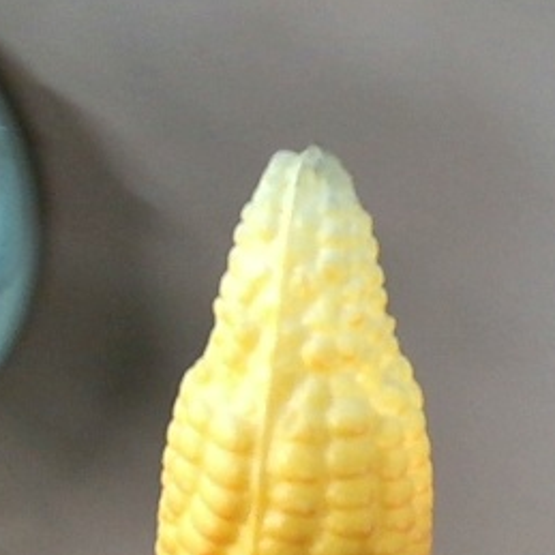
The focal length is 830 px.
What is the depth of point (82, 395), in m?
0.449
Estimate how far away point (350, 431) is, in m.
0.112
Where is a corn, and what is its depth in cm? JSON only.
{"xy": [296, 470], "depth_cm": 11.1}
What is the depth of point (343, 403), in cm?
11.3
